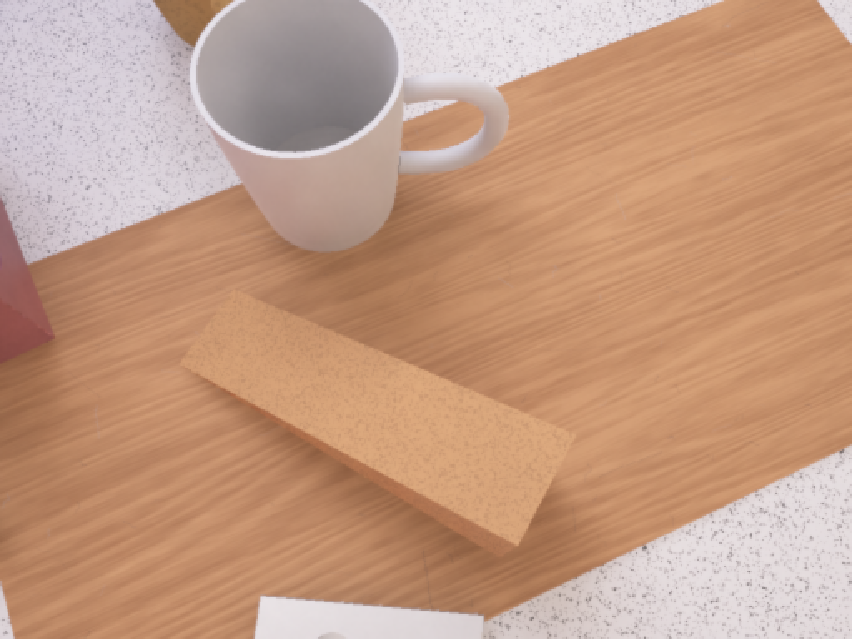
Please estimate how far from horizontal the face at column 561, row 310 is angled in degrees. Around 0°
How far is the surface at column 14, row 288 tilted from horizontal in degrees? Around 90°
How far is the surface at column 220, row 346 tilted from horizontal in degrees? Around 23°
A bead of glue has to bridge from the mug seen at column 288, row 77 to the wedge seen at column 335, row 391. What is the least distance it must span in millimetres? Around 31 mm
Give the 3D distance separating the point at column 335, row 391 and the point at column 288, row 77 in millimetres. Around 139 mm
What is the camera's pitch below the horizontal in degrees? Around 70°
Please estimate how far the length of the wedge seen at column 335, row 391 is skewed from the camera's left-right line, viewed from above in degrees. Around 31°
